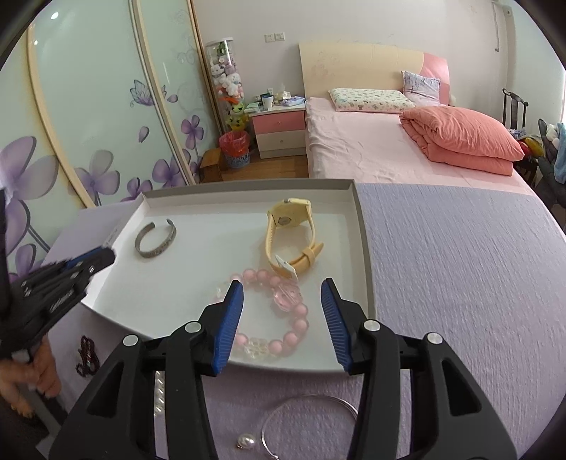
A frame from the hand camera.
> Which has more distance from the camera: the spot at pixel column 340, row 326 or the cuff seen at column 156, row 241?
the cuff seen at column 156, row 241
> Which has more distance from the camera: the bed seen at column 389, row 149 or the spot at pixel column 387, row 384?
the bed seen at column 389, row 149
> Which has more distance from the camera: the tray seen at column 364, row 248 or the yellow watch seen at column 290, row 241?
the yellow watch
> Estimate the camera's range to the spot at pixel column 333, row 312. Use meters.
0.094 m
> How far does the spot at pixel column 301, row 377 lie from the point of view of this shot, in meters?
0.139 m
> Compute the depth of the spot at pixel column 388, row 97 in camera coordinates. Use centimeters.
135.3 cm
